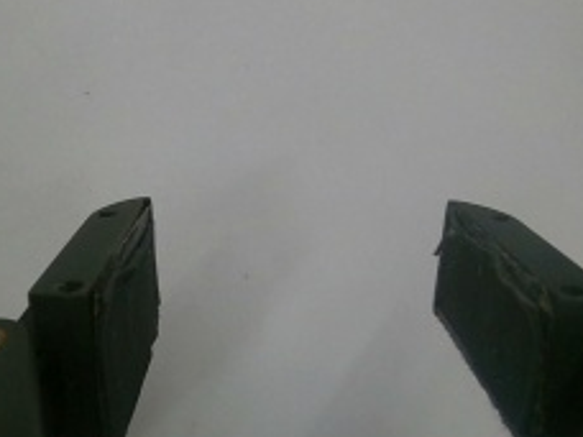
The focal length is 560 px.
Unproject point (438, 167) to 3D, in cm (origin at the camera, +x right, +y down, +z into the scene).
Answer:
(4.7, -1.6, 18.1)

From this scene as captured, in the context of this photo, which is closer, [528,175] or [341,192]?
[341,192]

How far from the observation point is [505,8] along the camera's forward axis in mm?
215

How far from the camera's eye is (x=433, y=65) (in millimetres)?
195

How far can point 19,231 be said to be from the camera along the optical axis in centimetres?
13.4

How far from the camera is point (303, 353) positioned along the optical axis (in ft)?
0.480

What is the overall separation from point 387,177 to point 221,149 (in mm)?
52

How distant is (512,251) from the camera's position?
3.57 inches

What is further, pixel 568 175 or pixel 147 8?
pixel 568 175

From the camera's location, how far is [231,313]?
0.144 m

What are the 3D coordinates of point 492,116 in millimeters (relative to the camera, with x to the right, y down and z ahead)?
(68, -35, 196)

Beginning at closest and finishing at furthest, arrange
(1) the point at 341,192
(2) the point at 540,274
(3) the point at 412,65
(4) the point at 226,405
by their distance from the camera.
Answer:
(2) the point at 540,274 < (4) the point at 226,405 < (1) the point at 341,192 < (3) the point at 412,65

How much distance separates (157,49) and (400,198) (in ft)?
0.278

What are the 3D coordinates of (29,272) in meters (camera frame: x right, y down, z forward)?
(-0.064, 0.013, 0.131)

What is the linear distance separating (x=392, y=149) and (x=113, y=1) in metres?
0.095

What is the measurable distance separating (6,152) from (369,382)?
11.3 cm

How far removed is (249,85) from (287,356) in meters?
0.081

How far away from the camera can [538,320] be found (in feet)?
0.262

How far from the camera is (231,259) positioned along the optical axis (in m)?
0.149

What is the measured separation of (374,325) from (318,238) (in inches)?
1.14

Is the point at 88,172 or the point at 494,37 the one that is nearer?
the point at 88,172

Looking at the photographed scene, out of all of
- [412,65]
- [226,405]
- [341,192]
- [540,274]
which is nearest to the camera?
[540,274]

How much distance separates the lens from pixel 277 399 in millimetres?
140
